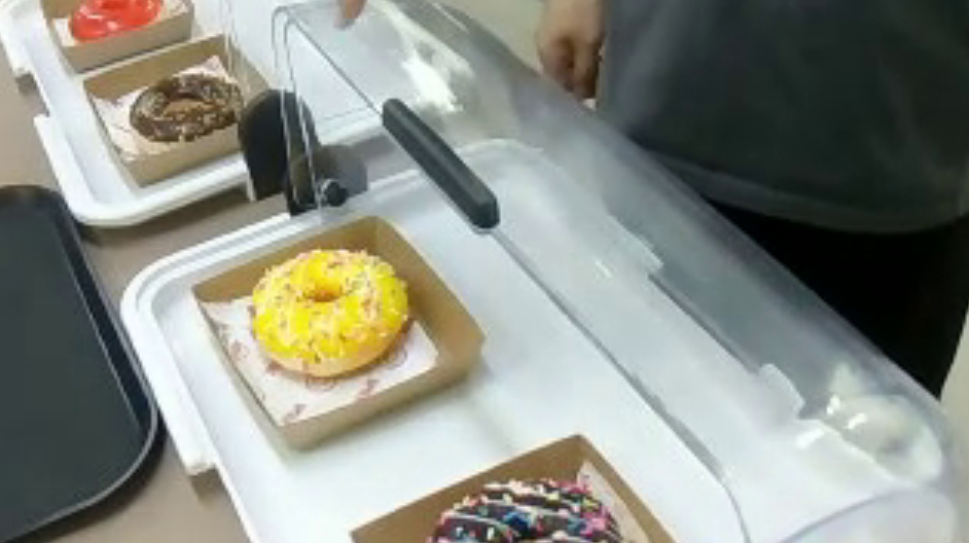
estimated width of the yellow donut at [334, 310]:
9 centimetres
